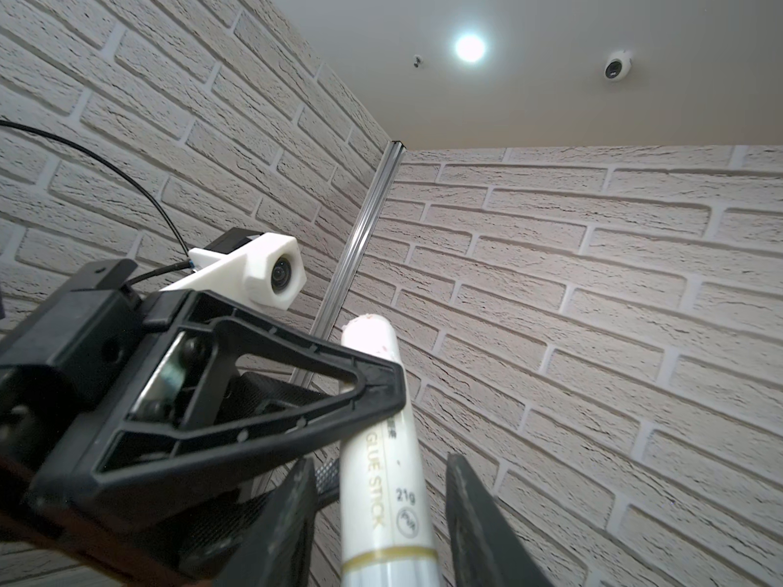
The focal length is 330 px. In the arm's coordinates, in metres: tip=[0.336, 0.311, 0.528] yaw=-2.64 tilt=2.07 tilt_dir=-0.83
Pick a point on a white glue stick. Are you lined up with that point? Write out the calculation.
White glue stick: at (387, 539)
Where the gripper would land if lowered straight down: (385, 475)
Gap right in the image ≈ 0.004 m
Gap up in the image ≈ -0.012 m
Image right, in the arm's axes = (cos(yaw), sin(yaw)) = (cos(-2.64), sin(-2.64)) = (-0.877, -0.481)
Image up, in the arm's axes = (-sin(yaw), cos(yaw)) = (0.481, -0.877)
Move = gap right * image right + gap up * image up = 0.004 * (-0.877, -0.481) + (-0.012) * (0.481, -0.877) = (-0.009, 0.009) m
Goal = tip + move = (0.336, 0.311) + (-0.009, 0.009) = (0.327, 0.320) m
Length of the move = sqrt((-0.009)^2 + 0.009^2) = 0.013 m
Lined up (within 0.02 m)? 0.013 < 0.02, so yes
